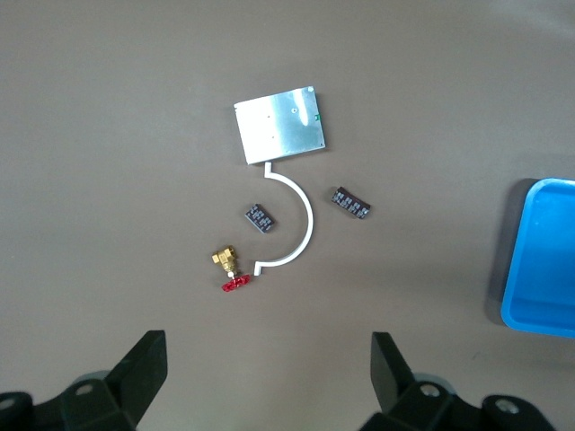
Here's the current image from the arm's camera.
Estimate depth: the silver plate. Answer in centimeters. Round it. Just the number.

56

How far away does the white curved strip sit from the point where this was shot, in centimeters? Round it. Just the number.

58

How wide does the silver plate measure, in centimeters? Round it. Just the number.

13

